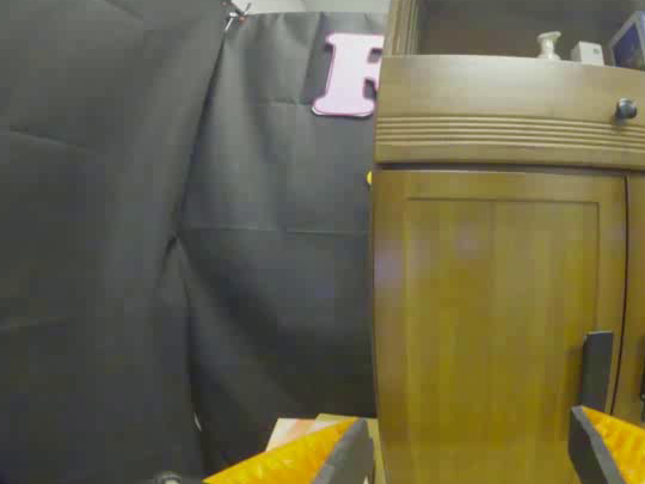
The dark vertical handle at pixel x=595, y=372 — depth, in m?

0.319 metres

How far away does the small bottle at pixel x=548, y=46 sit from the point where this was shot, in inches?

22.1 inches

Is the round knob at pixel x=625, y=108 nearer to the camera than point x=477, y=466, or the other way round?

the round knob at pixel x=625, y=108

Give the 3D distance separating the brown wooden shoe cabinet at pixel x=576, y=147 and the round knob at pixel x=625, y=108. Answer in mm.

93 millimetres

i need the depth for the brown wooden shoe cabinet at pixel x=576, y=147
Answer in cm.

35.4 centimetres

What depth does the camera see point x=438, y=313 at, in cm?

40.3 centimetres

